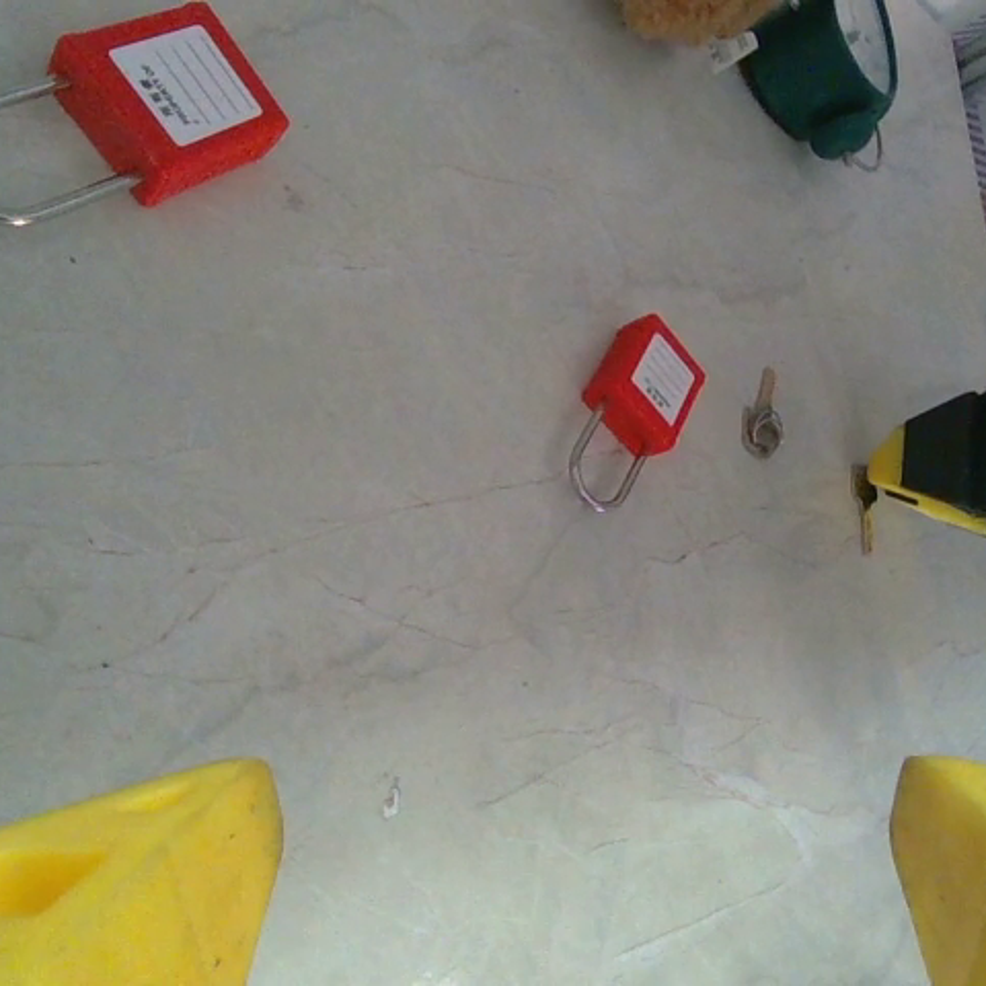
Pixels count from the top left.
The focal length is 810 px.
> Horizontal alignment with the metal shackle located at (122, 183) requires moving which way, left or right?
left
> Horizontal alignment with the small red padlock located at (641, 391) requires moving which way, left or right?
right
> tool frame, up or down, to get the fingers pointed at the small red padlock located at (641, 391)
down
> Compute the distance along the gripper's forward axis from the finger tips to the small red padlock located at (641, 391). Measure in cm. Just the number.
23.4
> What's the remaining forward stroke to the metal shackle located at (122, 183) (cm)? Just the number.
15.8
